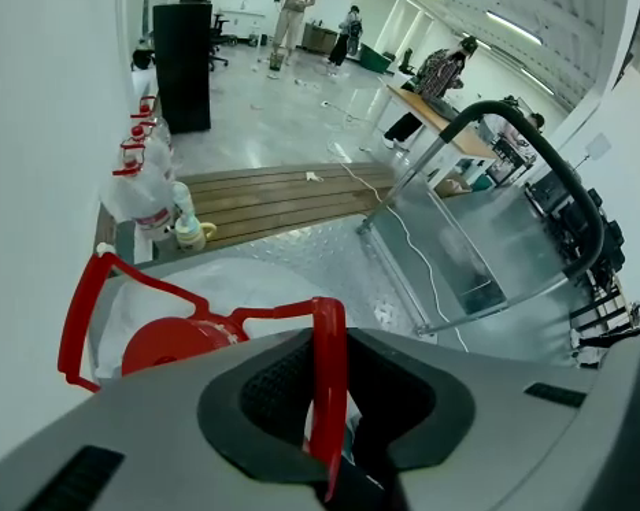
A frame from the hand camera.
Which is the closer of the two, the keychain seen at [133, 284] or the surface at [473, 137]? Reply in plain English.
I can't see the keychain here.
depth from camera for the surface at [282, 71]
(Unit: feet) Reply in plain English.
Looks like 9 ft.
Where in the image can you see a red carrying handle?
[328, 382]
The surface at [485, 73] vs the surface at [498, 295], which is nearer the lens? Reply in plain English.
Going with the surface at [498, 295].
